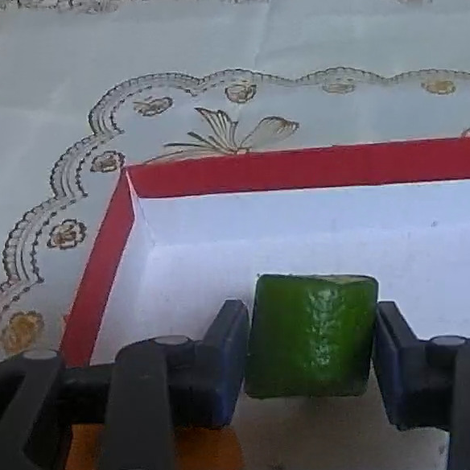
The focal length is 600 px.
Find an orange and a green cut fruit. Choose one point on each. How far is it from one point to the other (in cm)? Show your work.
Orange: at (206, 451), depth ≈ 12.0 cm
Green cut fruit: at (313, 324), depth ≈ 13.5 cm
Gap across the image ≈ 3.6 cm
Depth gap = 13.5 − 12.0 = 1.5 cm
Straight-line distance = √(gap across the image² + depth gap²) = √(3.6² + 1.5²) = 3.9 cm
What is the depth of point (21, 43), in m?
0.399
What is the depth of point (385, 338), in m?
0.124
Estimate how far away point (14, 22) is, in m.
0.433
